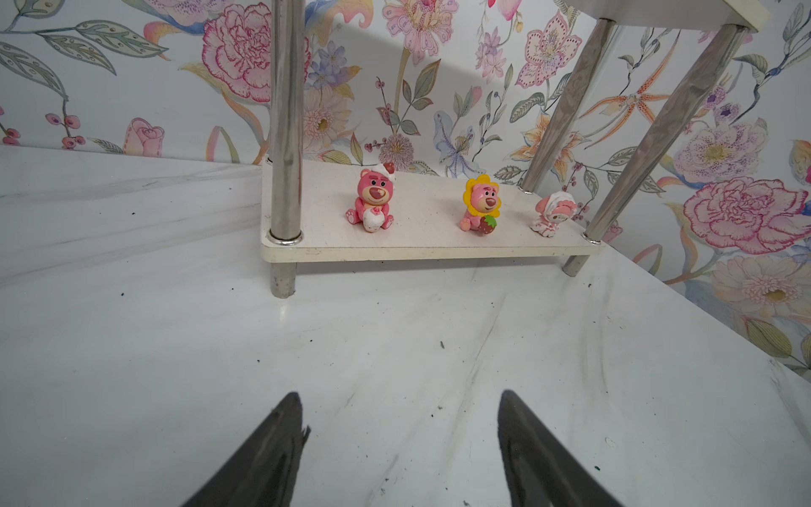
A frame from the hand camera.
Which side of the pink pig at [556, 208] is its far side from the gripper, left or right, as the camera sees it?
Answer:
right
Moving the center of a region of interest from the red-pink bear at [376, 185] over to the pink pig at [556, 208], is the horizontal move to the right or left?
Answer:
right
